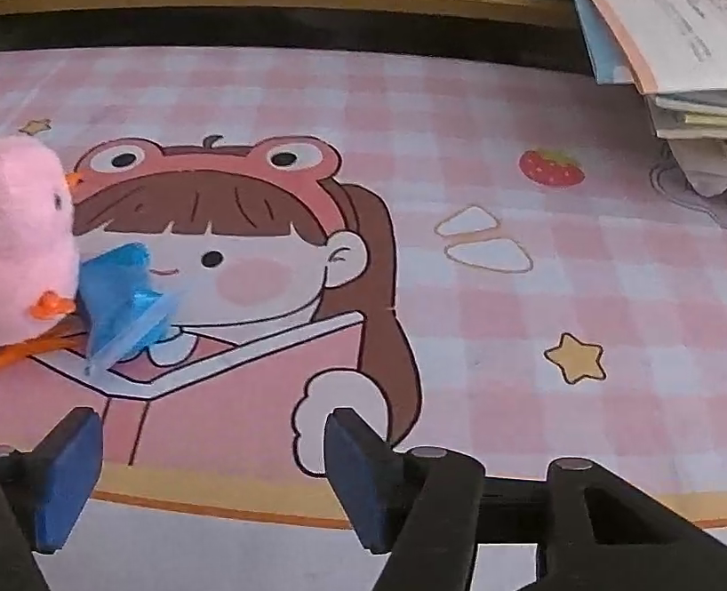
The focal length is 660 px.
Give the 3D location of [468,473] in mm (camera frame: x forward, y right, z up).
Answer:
(93, 16, -25)

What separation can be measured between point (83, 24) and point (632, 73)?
42.0cm

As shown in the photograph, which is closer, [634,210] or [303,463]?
[303,463]

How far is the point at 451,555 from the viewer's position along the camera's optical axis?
0.241ft

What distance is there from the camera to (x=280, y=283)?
0.891ft

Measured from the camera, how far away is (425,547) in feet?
0.244

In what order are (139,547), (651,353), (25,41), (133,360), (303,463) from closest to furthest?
(139,547), (303,463), (133,360), (651,353), (25,41)

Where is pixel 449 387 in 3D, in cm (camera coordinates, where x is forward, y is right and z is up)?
(23.7, 3.1, -3.3)

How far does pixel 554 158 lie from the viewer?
360mm

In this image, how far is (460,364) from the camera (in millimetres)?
246

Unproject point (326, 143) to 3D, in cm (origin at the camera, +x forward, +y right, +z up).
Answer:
(35.6, -1.9, 8.3)

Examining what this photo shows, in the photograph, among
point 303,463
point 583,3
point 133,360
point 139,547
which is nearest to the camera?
point 139,547

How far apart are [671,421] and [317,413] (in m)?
0.134

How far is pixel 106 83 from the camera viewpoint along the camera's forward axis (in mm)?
408

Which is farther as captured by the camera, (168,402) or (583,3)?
(583,3)

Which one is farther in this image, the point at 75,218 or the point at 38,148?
the point at 75,218

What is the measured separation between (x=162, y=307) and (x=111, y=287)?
0.020 meters

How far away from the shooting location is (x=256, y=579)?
7.00 inches

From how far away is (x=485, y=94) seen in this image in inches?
16.31

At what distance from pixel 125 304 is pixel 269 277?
0.224 feet

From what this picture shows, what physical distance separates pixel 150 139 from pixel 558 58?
1.046ft

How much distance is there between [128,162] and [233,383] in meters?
0.166

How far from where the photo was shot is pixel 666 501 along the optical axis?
205 mm
